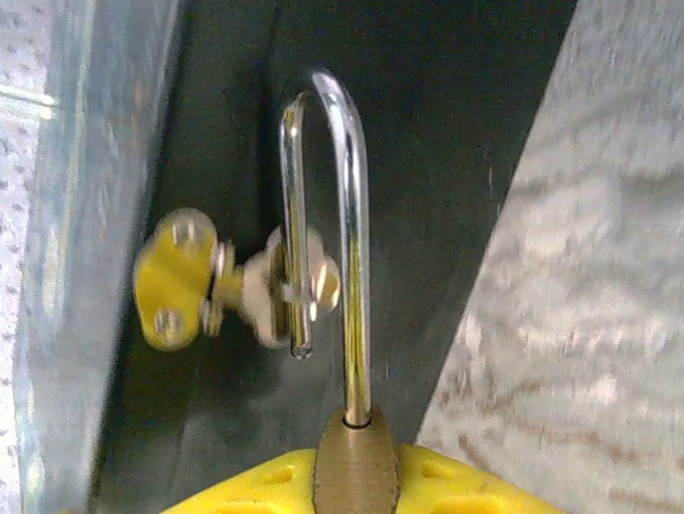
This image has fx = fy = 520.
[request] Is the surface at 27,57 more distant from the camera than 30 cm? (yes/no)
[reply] yes
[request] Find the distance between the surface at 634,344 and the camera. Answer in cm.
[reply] Roughly 9.9 cm.
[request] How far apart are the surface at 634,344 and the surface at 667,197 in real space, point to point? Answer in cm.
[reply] Estimated: 2.9 cm.
